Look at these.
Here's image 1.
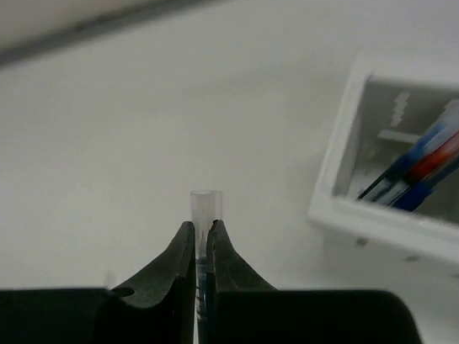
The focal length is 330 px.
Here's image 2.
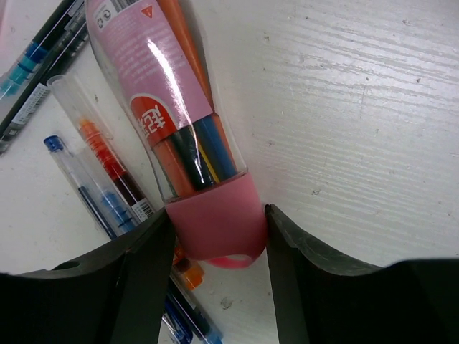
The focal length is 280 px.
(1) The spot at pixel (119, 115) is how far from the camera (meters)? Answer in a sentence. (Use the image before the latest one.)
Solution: The z-distance from the camera to the spot at pixel (119, 115) is 0.431 meters.
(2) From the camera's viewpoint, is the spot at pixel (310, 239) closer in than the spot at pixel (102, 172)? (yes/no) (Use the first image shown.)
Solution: Yes
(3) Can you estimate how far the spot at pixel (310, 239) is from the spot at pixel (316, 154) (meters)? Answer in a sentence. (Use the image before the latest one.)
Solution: The spot at pixel (316, 154) and the spot at pixel (310, 239) sit about 0.082 meters from each other.
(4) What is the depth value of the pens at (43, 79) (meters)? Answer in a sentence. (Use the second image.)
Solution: The estimated depth of the pens at (43, 79) from the camera is 0.157 meters.
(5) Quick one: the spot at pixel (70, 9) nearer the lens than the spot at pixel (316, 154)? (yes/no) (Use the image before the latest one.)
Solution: No
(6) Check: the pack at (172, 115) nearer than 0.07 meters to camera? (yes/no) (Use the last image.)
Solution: No
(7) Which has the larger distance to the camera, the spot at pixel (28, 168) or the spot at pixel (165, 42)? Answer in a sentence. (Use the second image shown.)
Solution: Of the spot at pixel (28, 168) and the spot at pixel (165, 42), the one with the larger depth is the spot at pixel (28, 168).
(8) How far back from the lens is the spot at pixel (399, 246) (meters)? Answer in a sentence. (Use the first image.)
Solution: The camera's distance to the spot at pixel (399, 246) comes out to 0.167 meters.
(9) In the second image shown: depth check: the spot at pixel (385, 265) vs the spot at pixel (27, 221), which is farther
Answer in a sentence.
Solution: Ranking the spot at pixel (385, 265) and the spot at pixel (27, 221) by depth, the farther comes out as the spot at pixel (27, 221).
